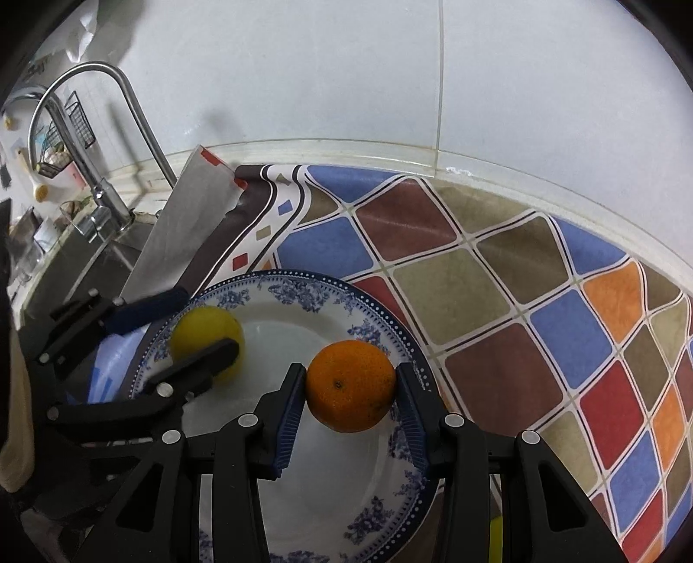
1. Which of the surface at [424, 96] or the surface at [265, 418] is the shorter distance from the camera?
The surface at [265, 418] is closer to the camera.
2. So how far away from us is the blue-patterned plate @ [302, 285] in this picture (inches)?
The depth is 7.2 in.
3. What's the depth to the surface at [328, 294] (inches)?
Roughly 7.0 in from the viewpoint.
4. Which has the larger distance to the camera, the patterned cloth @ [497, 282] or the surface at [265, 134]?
Farther: the surface at [265, 134]
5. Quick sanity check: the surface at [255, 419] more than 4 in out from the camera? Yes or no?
no
